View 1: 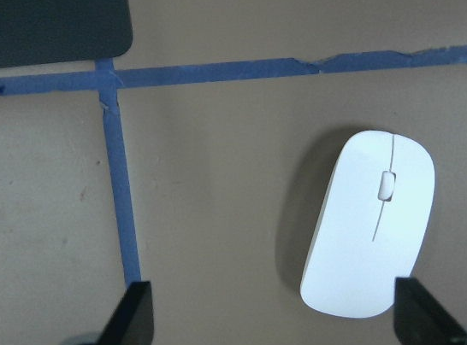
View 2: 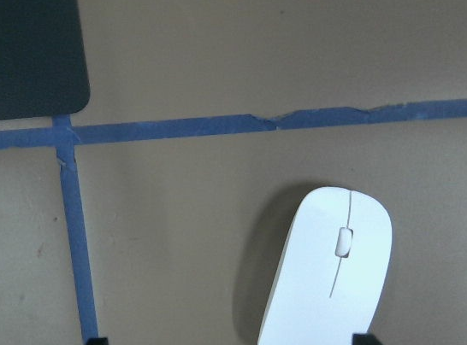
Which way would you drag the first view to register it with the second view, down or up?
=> down
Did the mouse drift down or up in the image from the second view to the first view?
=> up
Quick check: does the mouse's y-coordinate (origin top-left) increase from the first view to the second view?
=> yes
